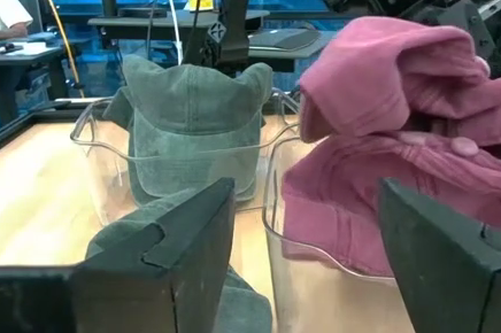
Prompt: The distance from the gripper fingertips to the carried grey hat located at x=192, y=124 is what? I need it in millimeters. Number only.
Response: 339

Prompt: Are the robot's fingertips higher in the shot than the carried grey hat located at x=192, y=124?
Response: no

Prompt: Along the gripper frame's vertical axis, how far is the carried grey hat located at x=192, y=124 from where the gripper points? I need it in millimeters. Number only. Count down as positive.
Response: 85

